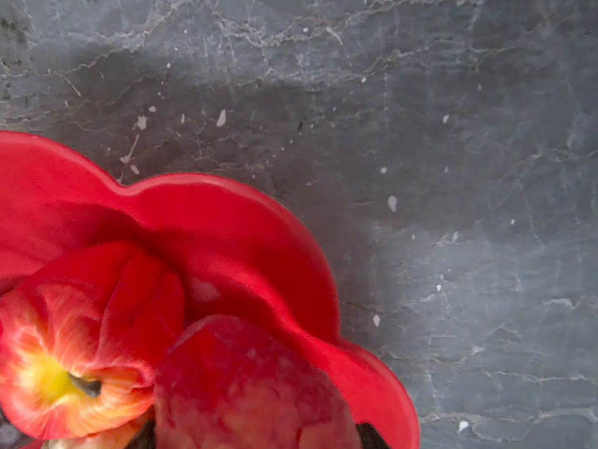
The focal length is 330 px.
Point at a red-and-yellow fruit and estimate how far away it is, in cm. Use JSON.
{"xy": [85, 327], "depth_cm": 11.1}
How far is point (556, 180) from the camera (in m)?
0.144
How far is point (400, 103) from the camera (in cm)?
14.1
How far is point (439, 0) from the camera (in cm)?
12.9
